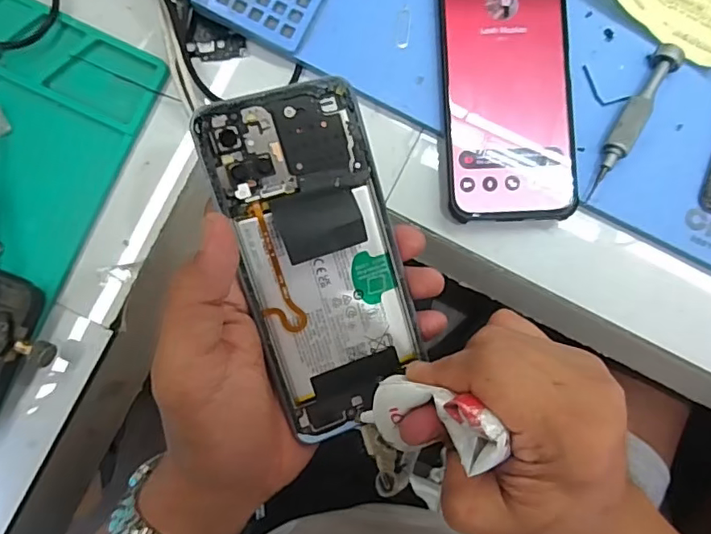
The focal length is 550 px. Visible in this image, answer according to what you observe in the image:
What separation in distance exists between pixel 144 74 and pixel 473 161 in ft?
0.68

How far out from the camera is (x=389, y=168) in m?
0.34

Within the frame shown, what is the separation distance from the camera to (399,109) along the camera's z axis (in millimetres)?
341

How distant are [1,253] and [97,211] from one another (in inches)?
2.28

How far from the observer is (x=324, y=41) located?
1.127 ft

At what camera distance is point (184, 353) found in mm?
213

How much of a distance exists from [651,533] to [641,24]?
300mm

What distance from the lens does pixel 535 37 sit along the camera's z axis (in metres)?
0.34

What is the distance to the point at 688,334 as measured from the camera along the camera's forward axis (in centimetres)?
33.8

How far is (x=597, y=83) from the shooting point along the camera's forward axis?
0.34 metres

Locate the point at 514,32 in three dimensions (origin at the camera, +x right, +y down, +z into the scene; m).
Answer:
(0.097, -0.143, 0.338)

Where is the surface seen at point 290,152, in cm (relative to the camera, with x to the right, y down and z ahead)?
(-2.9, -5.1, 25.5)

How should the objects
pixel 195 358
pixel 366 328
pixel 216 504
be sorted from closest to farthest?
pixel 195 358 → pixel 216 504 → pixel 366 328

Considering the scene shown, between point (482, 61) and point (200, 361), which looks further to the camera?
point (482, 61)

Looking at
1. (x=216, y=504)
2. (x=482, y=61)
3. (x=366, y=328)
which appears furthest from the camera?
(x=482, y=61)

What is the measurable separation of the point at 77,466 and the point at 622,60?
45.0cm

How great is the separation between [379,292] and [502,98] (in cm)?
15.5

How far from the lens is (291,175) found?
0.26 m

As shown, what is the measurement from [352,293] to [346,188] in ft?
0.16

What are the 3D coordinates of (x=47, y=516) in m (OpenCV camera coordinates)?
(-0.203, 0.166, 0.371)

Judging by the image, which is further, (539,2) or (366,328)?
(539,2)

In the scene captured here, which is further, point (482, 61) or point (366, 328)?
point (482, 61)

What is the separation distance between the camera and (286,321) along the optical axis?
0.847ft
